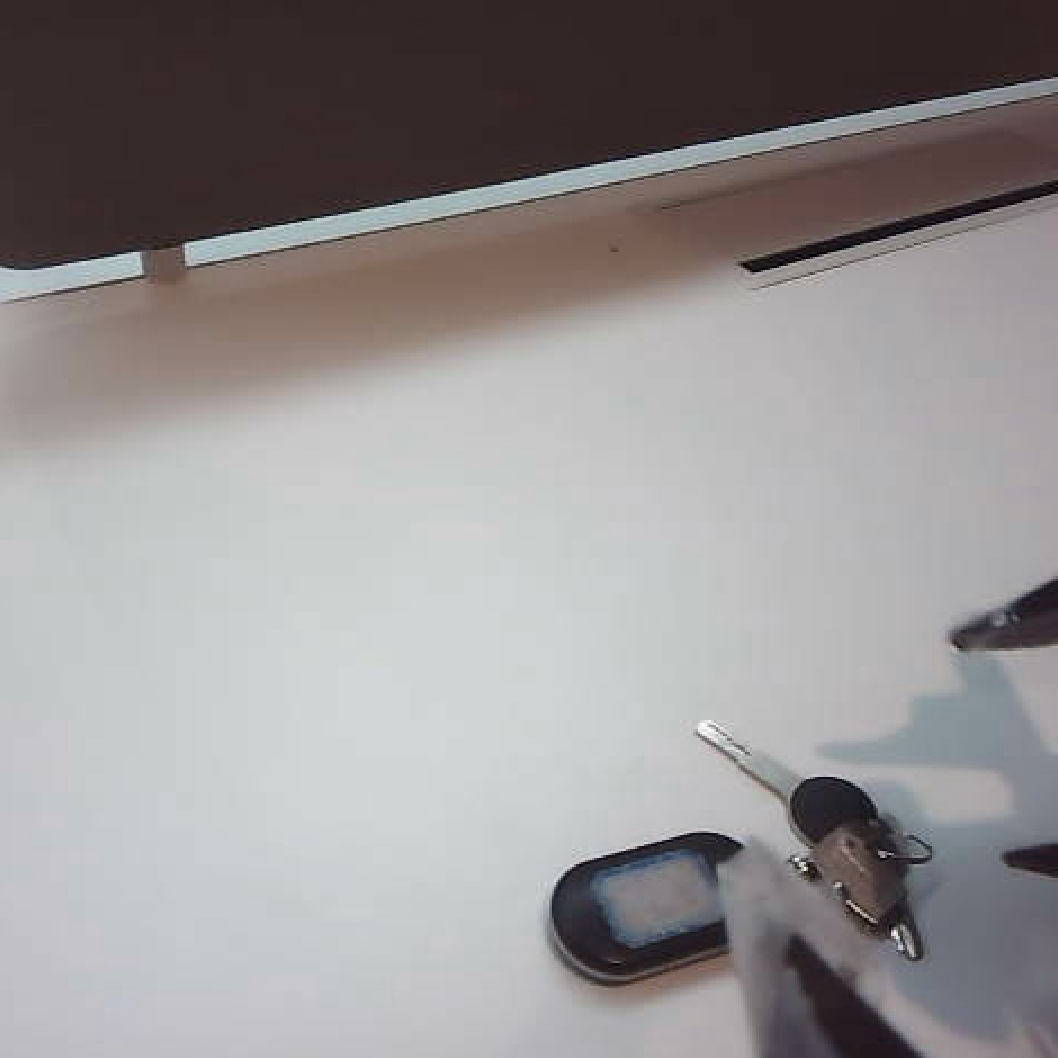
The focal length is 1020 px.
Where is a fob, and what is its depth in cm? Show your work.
Location: (635, 912)
Edges: (552, 936), (718, 891)
Span in pixels = sqrt((718 - 552)^2 + (936 - 891)^2) = 172 px
True span ≈ 5.4 cm
Depth = focal length * true span / span in pixels = 1020 * 5.4 / 172 = 32.0 cm
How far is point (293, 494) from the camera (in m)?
0.44
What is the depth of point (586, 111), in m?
0.63
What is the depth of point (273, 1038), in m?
0.28
